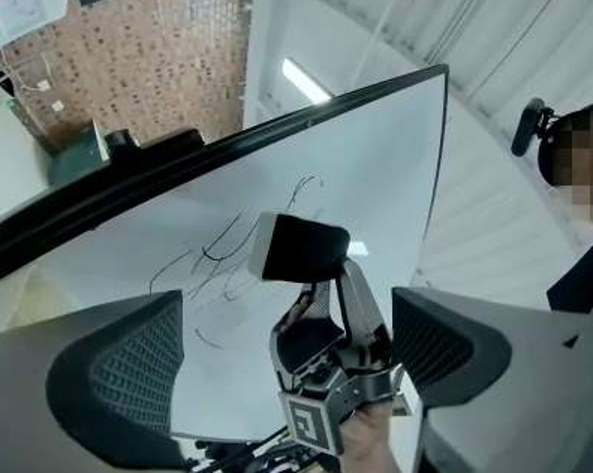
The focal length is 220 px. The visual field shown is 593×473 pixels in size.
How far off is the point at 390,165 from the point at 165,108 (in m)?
2.704

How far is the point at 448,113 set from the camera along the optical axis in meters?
1.226

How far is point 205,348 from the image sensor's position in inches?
11.74

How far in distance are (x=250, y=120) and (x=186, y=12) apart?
80.63 inches

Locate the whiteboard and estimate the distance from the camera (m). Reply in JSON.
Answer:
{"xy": [265, 190], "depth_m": 0.228}

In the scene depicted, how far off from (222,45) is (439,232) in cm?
307.1

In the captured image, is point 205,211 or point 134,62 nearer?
point 205,211

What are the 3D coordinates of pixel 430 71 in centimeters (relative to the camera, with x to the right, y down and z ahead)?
(27.9, -31.7, 33.2)

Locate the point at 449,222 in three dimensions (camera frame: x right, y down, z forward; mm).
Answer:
(1471, -72, 1952)

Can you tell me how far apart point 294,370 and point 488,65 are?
1.863 metres

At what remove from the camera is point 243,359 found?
0.372m

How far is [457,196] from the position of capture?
1729 millimetres

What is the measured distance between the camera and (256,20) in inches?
65.92

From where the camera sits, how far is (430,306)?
0.072m

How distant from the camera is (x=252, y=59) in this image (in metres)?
2.158

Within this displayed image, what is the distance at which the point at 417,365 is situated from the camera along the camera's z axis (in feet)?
0.254

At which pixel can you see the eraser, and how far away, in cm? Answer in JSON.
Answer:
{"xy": [304, 244], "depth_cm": 18.3}

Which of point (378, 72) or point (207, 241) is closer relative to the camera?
point (207, 241)
